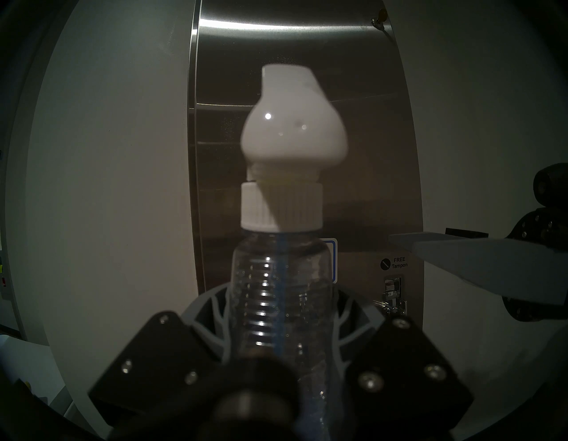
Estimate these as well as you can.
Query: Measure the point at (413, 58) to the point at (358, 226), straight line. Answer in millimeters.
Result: 371 mm
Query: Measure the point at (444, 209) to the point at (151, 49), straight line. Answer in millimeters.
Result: 562 mm
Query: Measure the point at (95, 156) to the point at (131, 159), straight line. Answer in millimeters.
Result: 57 mm
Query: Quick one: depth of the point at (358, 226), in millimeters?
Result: 277 mm
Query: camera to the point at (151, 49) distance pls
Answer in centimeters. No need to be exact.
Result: 27 cm
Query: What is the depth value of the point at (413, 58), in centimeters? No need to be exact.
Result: 36 cm
